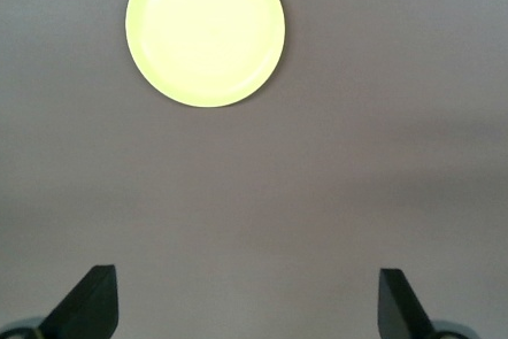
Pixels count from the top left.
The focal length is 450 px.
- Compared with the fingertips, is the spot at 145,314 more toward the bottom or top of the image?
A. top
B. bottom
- B. bottom
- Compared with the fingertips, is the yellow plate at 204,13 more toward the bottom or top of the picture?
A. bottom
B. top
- B. top
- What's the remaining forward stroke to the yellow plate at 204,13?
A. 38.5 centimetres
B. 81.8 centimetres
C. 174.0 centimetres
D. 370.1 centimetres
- A. 38.5 centimetres
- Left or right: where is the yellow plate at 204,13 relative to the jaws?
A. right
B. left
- B. left
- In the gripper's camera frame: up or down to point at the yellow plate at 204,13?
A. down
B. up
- B. up
